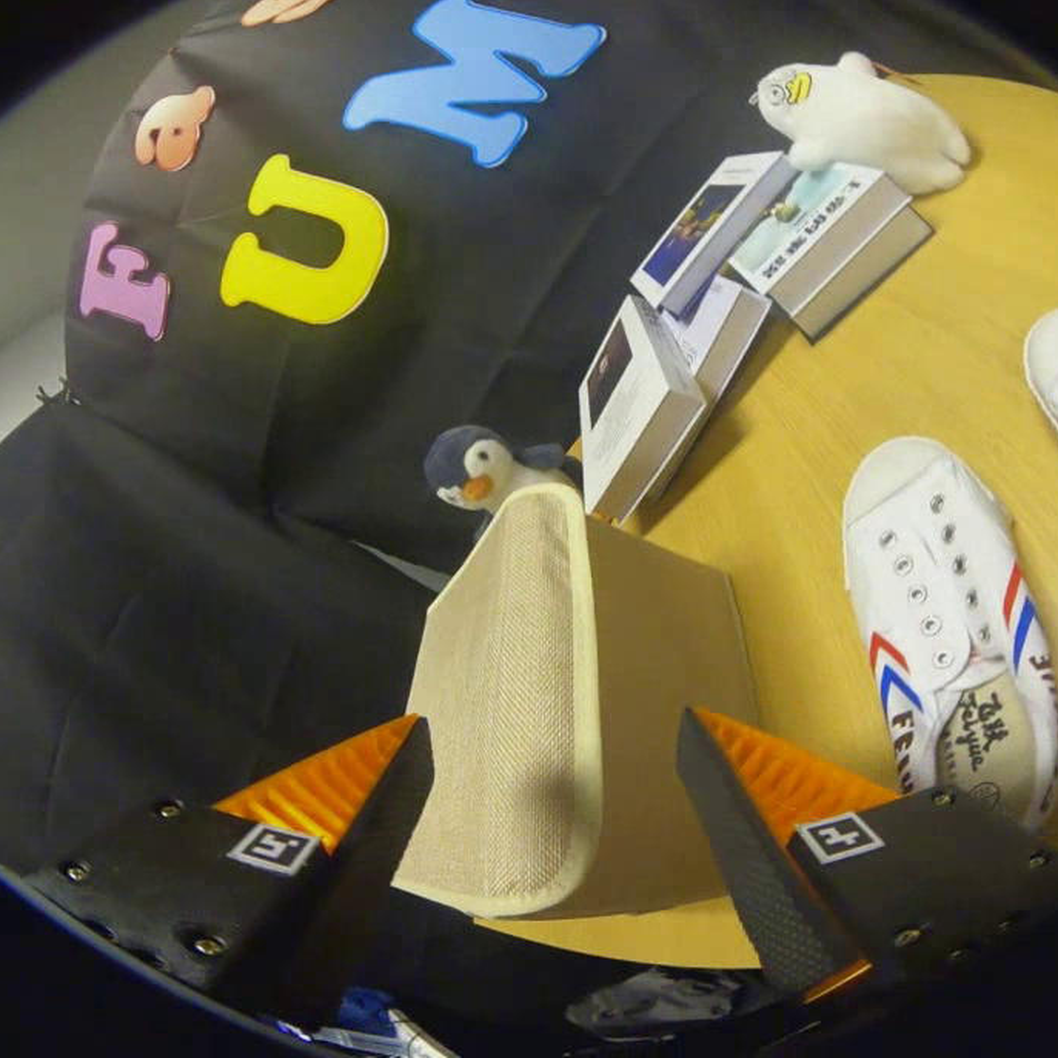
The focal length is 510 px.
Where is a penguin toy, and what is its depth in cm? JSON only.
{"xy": [479, 470], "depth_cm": 54.4}
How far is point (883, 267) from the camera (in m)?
0.278
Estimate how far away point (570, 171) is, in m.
0.565
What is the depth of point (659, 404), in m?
0.382
